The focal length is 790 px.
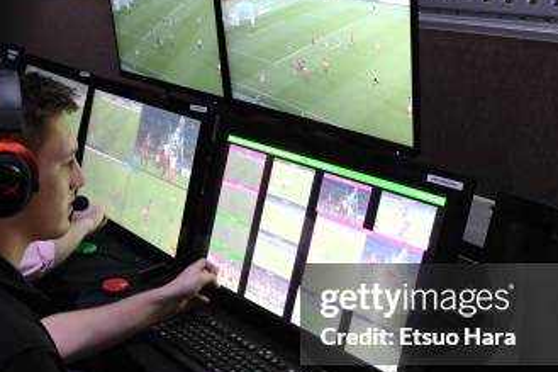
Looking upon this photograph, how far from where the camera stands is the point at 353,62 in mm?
1496

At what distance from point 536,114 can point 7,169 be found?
100 cm

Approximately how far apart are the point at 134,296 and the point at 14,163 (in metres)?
0.56

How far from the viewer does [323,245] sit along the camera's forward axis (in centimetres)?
145

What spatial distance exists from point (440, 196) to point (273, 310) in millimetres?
429

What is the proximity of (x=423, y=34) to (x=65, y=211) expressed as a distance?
88 centimetres

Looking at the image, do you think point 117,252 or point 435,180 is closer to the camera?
point 435,180

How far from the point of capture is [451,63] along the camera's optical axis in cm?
170

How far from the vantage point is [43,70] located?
96.9 inches

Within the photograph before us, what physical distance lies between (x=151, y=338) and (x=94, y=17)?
5.89 ft

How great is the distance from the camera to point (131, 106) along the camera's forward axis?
6.51 ft

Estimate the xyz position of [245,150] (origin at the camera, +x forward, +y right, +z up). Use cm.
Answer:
(164, -7, 7)

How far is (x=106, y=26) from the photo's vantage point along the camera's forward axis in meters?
2.93

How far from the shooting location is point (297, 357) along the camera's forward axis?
1459mm

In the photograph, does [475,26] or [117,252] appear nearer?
[475,26]

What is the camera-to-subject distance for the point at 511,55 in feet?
5.20

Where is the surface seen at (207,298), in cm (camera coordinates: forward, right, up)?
(167, -15, -24)

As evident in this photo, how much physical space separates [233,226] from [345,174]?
1.07ft

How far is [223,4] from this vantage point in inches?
69.9

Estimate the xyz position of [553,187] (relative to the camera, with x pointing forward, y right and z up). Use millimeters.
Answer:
(1554, 518, -4)

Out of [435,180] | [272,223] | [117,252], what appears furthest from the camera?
[117,252]

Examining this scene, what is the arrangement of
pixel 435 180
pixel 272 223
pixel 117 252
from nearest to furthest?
1. pixel 435 180
2. pixel 272 223
3. pixel 117 252
